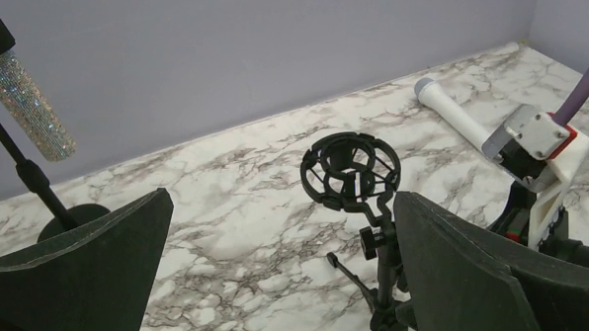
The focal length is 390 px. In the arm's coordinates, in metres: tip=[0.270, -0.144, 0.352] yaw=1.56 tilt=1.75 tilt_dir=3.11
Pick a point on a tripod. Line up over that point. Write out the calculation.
Tripod: at (350, 178)
Going straight down, the gripper lands: below the image
Offset right in the image ≈ 0.038 m
Offset up in the image ≈ 0.141 m
Image right, in the arm's axes = (cos(yaw), sin(yaw)) = (cos(1.56), sin(1.56)) = (0.011, 1.000)
Image up, in the arm's axes = (-sin(yaw), cos(yaw)) = (-1.000, 0.011)
Move = offset right · image right + offset up · image up = 0.038 · (0.011, 1.000) + 0.141 · (-1.000, 0.011) = (-0.141, 0.040) m
New position = tip + move = (0.270, -0.144) + (-0.141, 0.040) = (0.129, -0.104) m
Distance to move = √((-0.141)² + 0.040²) = 0.147 m
Lined up before moving (within 0.02 m)? 0.147 ≥ 0.02, so no
